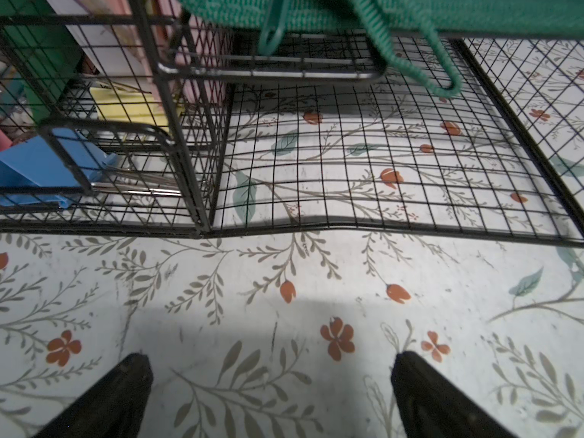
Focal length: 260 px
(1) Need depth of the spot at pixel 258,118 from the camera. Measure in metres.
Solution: 0.198m
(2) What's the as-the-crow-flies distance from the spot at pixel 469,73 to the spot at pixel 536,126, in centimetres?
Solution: 6.9cm
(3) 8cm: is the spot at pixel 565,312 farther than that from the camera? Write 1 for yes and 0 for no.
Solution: 1
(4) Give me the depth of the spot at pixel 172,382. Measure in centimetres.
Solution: 10.8cm
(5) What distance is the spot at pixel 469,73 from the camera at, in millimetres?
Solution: 248mm
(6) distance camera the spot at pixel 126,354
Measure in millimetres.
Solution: 111mm
